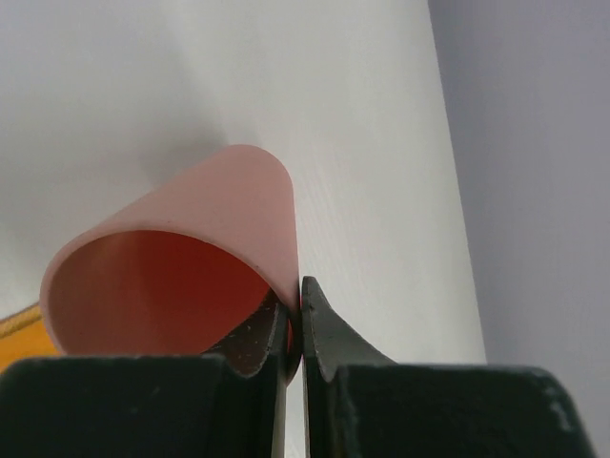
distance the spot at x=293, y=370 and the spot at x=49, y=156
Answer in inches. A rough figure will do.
Close to 7 inches.
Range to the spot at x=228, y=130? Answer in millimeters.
It's roughly 258 millimeters from the lens.
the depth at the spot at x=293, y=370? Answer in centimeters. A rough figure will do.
About 11 centimeters.
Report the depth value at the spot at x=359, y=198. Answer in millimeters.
Close to 329 millimeters.
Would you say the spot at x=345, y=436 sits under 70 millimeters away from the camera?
Yes
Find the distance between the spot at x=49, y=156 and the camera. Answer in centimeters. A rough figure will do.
Its depth is about 20 centimeters.
